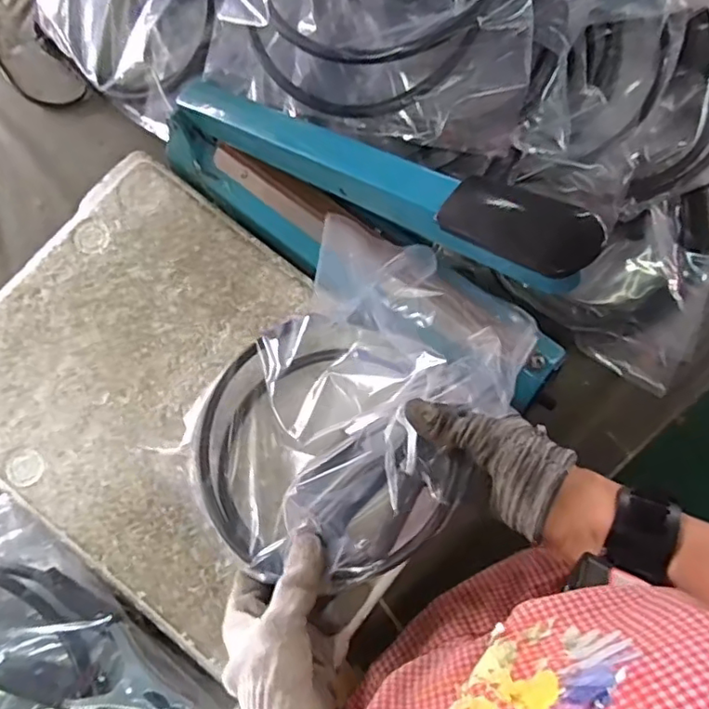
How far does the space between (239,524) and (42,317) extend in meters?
0.243

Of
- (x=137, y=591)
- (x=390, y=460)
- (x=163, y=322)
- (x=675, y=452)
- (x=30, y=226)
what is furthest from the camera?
(x=675, y=452)

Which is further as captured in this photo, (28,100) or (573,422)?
(28,100)

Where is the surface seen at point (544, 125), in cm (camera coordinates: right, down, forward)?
(15.7, -18.5, 51.2)

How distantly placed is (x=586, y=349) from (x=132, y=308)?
15.52 inches

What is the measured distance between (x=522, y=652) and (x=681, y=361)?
37.2 centimetres

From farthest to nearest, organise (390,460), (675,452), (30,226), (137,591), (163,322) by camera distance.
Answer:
1. (675,452)
2. (30,226)
3. (163,322)
4. (137,591)
5. (390,460)

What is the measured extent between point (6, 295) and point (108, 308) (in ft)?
0.281

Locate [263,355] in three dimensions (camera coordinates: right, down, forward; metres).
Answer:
(-0.071, 0.003, 0.475)

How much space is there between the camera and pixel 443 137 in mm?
486

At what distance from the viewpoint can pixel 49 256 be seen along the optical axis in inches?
20.45

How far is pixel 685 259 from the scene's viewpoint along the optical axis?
555 mm

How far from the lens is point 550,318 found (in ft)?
1.756

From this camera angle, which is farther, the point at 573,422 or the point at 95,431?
the point at 573,422

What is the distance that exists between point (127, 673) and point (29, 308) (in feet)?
0.979

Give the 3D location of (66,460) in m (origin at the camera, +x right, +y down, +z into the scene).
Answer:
(-0.223, 0.084, 0.464)

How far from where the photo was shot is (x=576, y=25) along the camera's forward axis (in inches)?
18.62

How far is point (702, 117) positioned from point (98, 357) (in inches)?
21.76

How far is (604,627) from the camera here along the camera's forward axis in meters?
0.265

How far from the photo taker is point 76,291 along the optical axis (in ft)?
1.670

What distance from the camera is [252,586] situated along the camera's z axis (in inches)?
15.66

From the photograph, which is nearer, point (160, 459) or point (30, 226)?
point (160, 459)

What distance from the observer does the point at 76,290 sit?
1.672 ft
